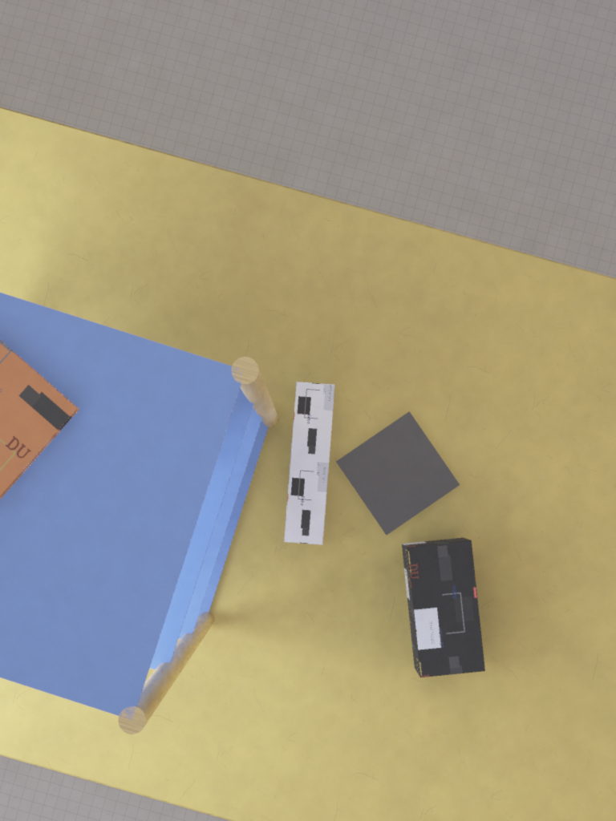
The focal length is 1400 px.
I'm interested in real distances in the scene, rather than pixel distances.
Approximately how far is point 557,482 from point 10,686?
675 mm

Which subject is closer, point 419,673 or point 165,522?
point 165,522

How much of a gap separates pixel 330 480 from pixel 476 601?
0.223 metres

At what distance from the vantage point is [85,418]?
93.4cm

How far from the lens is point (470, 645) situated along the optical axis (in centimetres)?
153.7

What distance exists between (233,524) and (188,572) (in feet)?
1.517

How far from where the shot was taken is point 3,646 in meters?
0.926

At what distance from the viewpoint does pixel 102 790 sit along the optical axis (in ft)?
7.614

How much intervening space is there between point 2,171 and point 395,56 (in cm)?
95.1

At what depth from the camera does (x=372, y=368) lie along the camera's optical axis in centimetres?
163.8

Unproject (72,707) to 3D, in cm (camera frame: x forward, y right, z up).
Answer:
(161.6, -27.1, -34.2)

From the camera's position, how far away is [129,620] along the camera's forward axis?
927mm

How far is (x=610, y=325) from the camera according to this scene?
5.385ft

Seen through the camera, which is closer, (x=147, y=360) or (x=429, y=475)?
(x=147, y=360)

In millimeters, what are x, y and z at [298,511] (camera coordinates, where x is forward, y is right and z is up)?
(1593, -10, -115)

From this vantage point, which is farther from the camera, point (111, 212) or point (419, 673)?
point (111, 212)

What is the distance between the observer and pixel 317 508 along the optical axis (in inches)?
62.72

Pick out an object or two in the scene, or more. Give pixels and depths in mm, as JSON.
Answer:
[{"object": "box", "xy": [309, 463], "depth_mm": 1596}]
